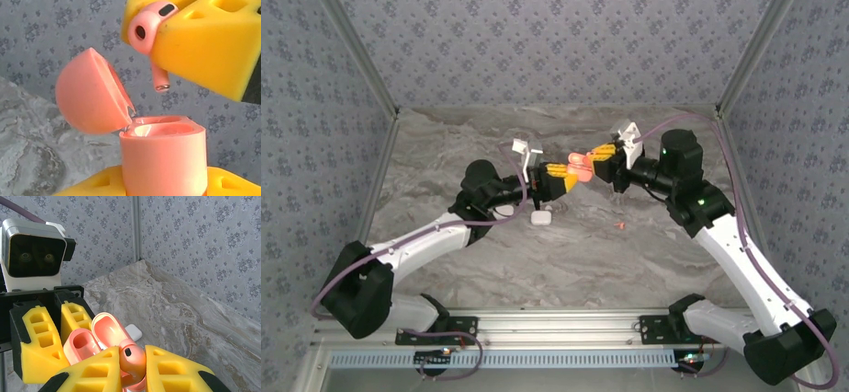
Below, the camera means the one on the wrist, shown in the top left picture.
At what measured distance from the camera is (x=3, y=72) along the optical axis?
793mm

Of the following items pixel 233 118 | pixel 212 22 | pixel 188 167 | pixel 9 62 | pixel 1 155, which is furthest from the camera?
pixel 9 62

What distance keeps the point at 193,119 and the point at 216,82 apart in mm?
619

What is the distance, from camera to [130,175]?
7.5cm

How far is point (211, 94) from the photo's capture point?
0.684 meters

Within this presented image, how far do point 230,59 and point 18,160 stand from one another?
488mm

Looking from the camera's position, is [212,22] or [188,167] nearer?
[188,167]

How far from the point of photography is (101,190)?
3.08 inches

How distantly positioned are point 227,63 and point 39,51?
69.6 centimetres

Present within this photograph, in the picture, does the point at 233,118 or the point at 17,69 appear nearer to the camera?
the point at 233,118

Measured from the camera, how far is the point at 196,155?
0.239 ft

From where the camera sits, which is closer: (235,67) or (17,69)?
(235,67)

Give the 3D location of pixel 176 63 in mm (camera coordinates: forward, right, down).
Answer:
(107, 16, -12)

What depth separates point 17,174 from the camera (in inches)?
19.93

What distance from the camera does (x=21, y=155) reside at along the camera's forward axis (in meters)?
0.542

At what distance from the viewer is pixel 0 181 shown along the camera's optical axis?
1.591ft

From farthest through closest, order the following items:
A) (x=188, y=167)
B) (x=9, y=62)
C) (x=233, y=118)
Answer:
(x=9, y=62) > (x=233, y=118) > (x=188, y=167)

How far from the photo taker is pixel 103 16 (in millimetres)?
685

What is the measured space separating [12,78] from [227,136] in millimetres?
521

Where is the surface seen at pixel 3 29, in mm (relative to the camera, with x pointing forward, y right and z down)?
(753, -291, -158)

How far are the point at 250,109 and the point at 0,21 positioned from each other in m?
0.597

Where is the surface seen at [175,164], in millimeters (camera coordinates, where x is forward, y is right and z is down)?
(71, 10, 14)
